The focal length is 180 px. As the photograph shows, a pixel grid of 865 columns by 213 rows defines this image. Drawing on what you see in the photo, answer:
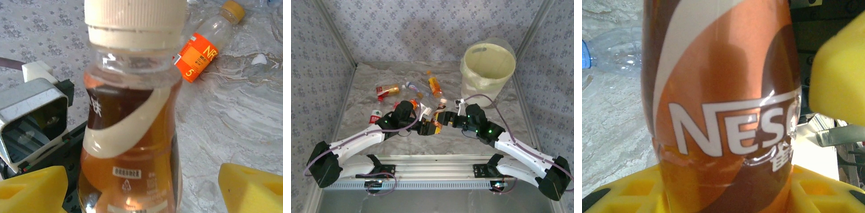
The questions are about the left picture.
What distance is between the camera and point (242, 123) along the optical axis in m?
0.27

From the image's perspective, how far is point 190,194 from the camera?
0.30m

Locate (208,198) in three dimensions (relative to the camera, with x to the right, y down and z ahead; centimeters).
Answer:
(10.4, 14.3, 27.5)

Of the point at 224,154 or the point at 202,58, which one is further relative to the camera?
the point at 202,58

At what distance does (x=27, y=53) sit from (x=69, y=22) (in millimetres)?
183

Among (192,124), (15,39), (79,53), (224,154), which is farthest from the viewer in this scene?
(79,53)

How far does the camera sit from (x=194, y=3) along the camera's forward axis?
0.39m

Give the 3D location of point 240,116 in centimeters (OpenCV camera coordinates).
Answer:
(15.2, 1.5, 27.3)

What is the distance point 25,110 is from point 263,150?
27.2 centimetres

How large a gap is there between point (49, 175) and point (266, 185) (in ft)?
0.30

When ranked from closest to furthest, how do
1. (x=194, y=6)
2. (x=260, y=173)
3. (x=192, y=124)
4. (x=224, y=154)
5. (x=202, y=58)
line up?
(x=260, y=173), (x=224, y=154), (x=202, y=58), (x=192, y=124), (x=194, y=6)

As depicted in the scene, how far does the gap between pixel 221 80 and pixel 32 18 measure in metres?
0.62

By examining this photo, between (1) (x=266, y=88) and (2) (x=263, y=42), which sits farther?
(2) (x=263, y=42)

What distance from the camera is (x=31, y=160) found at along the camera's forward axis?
13.6 cm

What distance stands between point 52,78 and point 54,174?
66 mm

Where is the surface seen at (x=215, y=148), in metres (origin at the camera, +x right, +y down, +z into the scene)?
(0.122, 0.068, 0.289)

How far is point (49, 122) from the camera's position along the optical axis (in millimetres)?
121

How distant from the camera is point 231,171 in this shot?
3.20 inches

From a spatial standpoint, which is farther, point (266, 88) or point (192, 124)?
point (192, 124)

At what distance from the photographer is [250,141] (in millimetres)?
251

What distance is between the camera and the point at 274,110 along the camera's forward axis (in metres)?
0.24

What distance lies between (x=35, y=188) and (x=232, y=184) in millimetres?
84

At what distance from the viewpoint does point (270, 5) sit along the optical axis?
0.931ft
